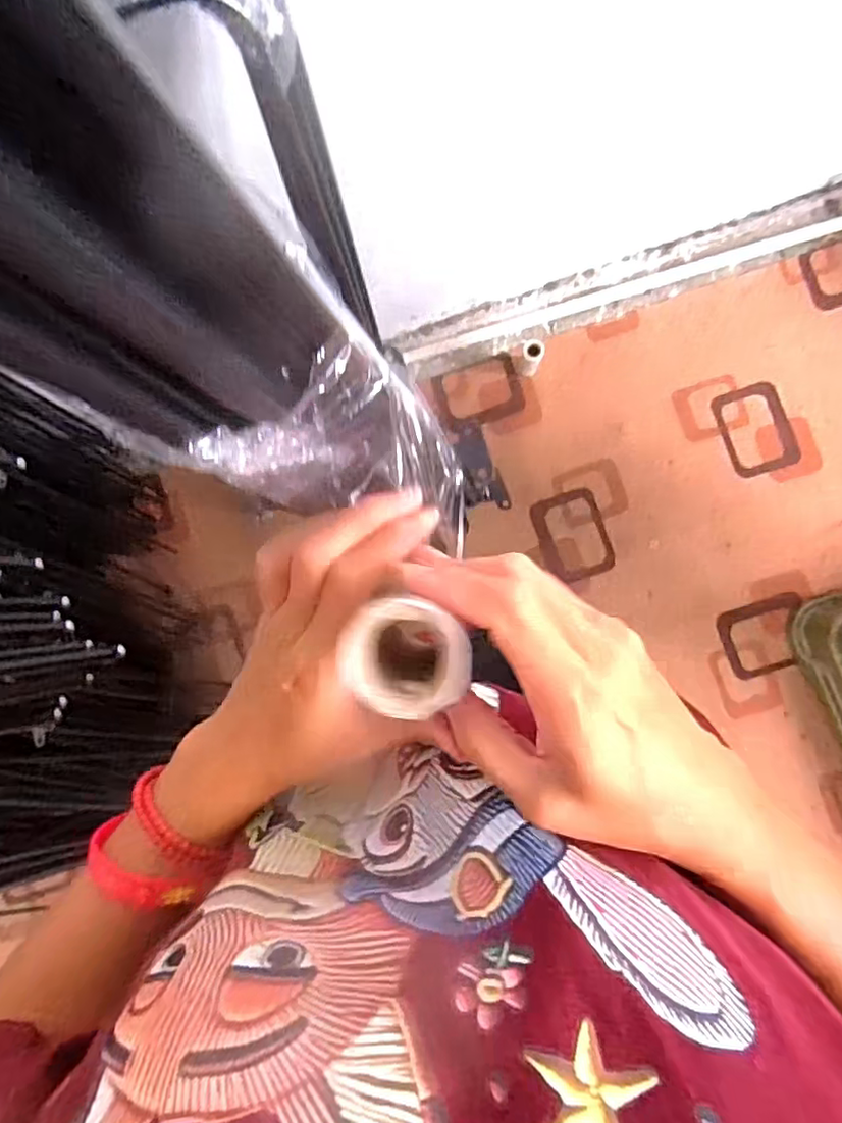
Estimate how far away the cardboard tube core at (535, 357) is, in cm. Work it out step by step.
Endpoints: (533, 339), (533, 375)
Real span ≈ 7.2 cm
Span in the image = 375 - 339 = 36 px
Focal length ≈ 620 px
Depth = focal length * real span / span in the image = 620 * 7.2 / 36 = 124.0 cm
